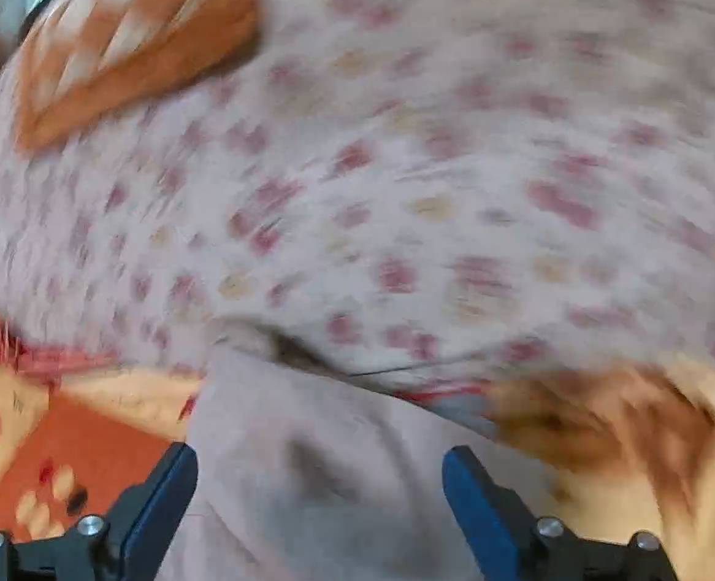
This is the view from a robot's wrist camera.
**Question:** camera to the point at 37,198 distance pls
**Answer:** 15.0 in

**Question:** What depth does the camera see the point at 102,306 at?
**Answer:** 14.3 in

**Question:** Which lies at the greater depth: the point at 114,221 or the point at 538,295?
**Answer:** the point at 114,221

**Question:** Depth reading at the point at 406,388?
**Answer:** 11.5 in

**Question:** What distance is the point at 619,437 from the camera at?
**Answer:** 8.8 in

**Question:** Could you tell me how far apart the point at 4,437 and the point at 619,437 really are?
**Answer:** 27.5 in

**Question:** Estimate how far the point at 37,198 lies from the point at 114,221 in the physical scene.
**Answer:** 7.8 in

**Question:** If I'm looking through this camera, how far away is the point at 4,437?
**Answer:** 12.4 in

